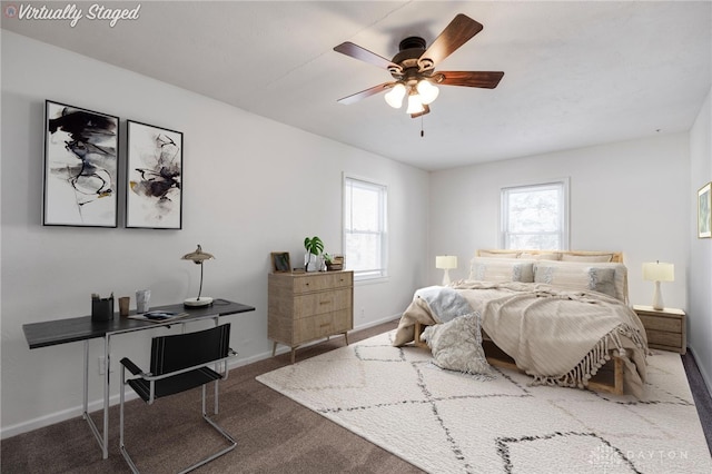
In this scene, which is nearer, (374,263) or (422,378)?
(422,378)

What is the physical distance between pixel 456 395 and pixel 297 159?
10.00 feet

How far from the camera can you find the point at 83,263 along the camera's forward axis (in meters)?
2.63

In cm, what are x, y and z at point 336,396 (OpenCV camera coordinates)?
(-16, 131, 288)

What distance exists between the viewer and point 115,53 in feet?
8.59

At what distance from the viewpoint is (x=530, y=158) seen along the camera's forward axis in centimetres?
549

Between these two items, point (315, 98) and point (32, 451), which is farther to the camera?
point (315, 98)

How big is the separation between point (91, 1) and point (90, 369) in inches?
98.7

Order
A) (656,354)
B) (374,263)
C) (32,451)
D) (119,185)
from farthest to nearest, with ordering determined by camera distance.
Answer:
1. (374,263)
2. (656,354)
3. (119,185)
4. (32,451)

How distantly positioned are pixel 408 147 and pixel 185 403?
13.2ft

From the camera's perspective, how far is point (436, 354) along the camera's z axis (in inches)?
140

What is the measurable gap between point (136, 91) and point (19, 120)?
2.67 ft

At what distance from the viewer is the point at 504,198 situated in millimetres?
5793

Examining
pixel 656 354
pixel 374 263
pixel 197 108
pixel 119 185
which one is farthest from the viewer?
pixel 374 263

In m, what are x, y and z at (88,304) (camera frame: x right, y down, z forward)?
(-2.03, 0.51, 2.66)

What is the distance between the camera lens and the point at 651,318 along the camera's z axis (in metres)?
4.14

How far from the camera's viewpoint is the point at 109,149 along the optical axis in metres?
2.70

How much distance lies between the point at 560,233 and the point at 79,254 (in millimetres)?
5733

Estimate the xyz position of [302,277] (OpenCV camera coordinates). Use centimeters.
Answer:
(-56, 42, 367)

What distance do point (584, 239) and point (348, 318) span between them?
355cm

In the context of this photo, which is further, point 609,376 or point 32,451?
point 609,376

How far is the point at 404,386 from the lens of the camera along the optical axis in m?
3.05

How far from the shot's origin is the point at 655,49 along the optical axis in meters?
2.47
